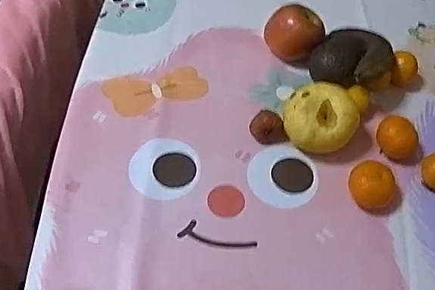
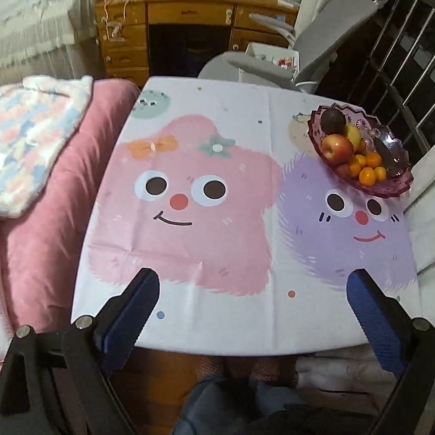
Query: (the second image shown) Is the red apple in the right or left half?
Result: Right.
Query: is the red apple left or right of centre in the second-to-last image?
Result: Right.
